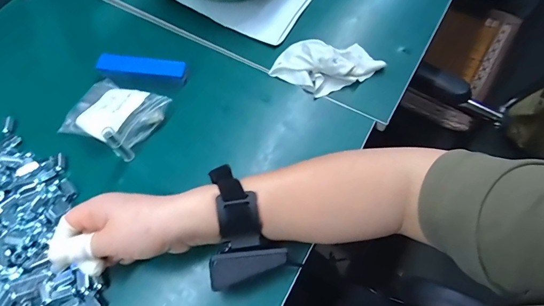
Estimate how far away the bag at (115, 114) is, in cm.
40.1
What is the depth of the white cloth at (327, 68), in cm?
44.1
